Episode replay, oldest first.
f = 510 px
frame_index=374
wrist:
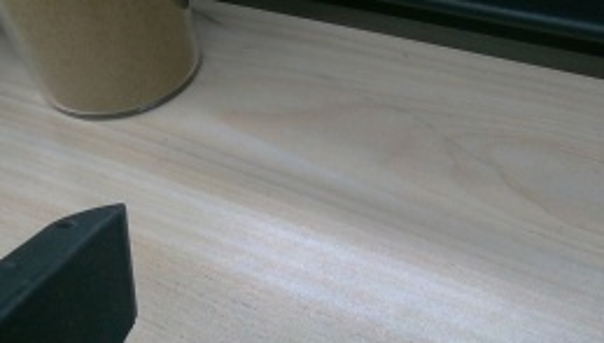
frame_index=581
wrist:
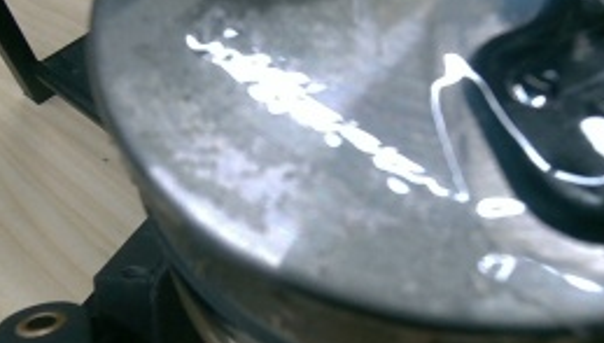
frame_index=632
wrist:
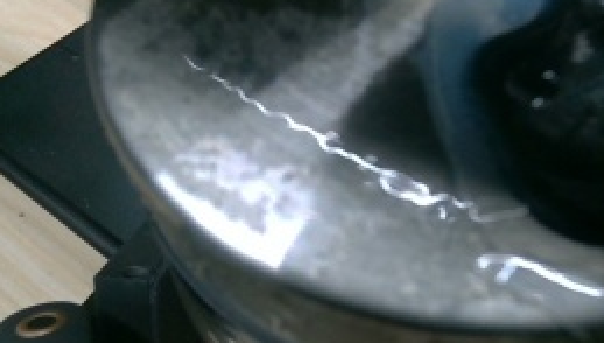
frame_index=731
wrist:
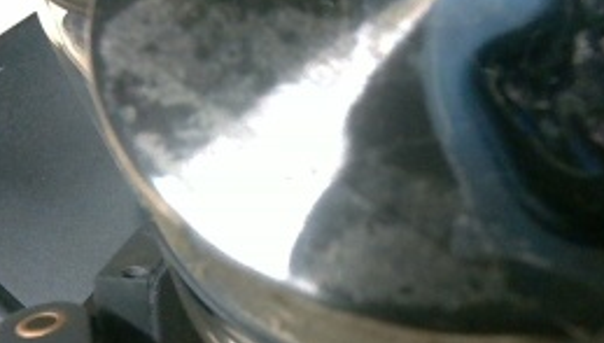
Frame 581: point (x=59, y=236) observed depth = 17.7 cm.
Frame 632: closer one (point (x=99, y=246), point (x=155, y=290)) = Point (x=155, y=290).
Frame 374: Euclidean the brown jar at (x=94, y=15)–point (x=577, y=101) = 21.5 cm.
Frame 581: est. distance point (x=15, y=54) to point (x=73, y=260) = 8.2 cm.
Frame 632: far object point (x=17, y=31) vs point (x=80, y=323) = Point (x=17, y=31).
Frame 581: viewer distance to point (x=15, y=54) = 19.5 cm.
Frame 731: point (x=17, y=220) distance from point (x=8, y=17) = 12.4 cm.
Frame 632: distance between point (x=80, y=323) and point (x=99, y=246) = 11.4 cm.
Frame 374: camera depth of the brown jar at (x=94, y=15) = 20.9 cm.
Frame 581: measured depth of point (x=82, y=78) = 20.5 cm.
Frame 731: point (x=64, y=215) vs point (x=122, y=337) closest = Point (x=122, y=337).
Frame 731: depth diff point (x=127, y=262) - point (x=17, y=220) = -14.0 cm.
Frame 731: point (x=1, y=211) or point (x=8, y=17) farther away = Point (x=8, y=17).
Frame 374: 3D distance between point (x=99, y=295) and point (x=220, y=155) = 14.6 cm.
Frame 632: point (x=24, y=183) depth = 18.8 cm.
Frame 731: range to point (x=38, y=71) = 26.1 cm.
